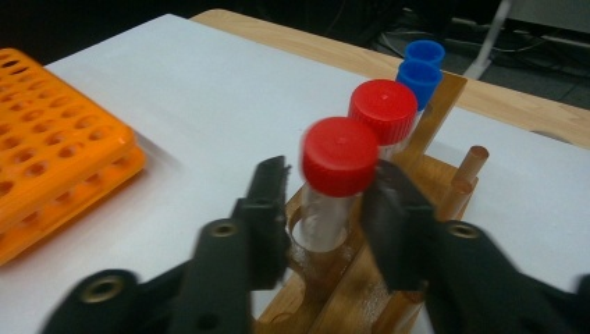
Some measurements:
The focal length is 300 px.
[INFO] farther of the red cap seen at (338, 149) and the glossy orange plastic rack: The glossy orange plastic rack
